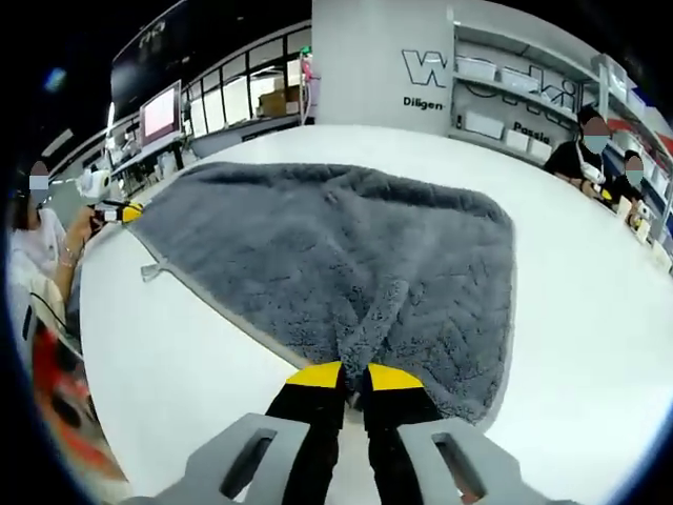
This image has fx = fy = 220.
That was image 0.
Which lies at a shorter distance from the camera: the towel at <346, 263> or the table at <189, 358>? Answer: the table
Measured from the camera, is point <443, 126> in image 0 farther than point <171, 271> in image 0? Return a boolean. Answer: true
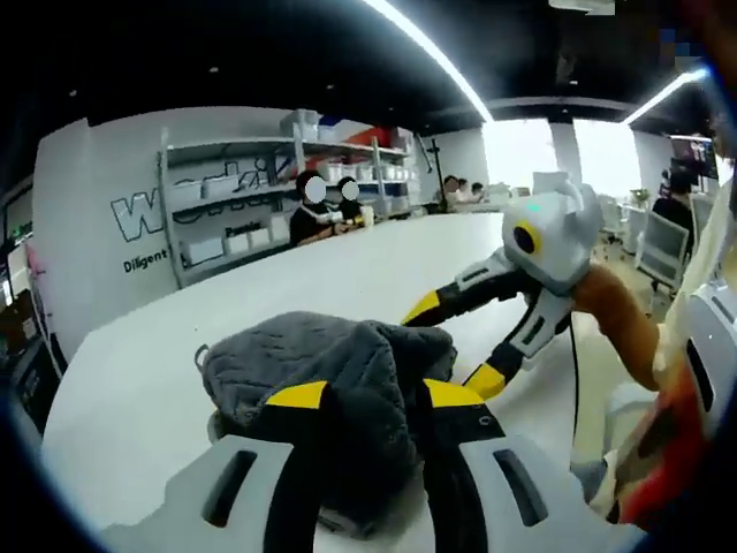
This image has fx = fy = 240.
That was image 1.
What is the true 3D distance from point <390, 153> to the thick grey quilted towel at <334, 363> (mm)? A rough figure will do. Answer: 4471 mm
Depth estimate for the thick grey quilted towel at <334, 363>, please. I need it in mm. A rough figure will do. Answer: 146 mm
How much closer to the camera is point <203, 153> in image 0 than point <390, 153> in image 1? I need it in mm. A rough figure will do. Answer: 1877 mm
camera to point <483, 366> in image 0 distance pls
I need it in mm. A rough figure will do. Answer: 109 mm
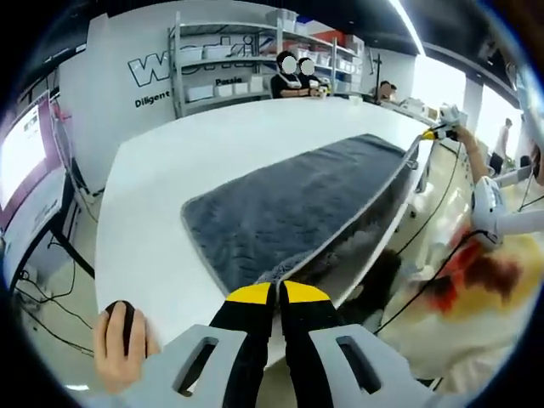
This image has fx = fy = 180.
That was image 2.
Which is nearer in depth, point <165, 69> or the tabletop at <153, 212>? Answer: the tabletop at <153, 212>
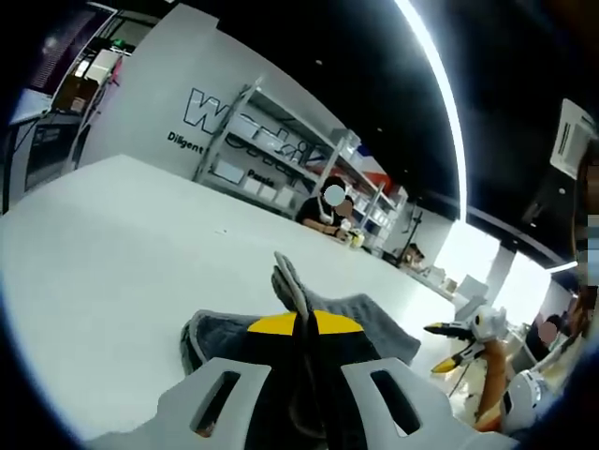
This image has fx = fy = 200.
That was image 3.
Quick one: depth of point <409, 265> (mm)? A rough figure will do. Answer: 3370 mm
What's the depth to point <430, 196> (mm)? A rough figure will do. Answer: 4731 mm
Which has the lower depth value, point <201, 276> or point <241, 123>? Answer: point <201, 276>
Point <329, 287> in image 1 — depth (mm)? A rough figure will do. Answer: 558 mm
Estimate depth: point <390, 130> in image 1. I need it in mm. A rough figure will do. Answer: 4563 mm
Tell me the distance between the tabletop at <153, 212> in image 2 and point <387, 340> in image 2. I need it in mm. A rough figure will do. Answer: 551 mm
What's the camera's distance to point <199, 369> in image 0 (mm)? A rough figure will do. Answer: 113 mm
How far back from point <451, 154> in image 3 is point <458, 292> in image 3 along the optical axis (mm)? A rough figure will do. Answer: 1463 mm
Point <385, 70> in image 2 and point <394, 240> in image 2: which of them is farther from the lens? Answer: point <385, 70> in image 2
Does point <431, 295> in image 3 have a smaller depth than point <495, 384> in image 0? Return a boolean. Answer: false
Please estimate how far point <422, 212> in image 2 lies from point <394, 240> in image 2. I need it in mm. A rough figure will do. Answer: 620 mm
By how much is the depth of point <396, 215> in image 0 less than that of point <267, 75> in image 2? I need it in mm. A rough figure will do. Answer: 2114 mm
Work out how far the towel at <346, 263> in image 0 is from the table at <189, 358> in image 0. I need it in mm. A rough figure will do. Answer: 143 mm
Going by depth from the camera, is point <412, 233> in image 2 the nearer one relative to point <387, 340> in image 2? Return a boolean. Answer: false
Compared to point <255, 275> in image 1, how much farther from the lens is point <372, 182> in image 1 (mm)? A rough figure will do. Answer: 2728 mm
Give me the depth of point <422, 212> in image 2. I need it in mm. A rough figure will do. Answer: 1366 mm
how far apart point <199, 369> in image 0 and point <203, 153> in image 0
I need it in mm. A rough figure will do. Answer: 3024 mm
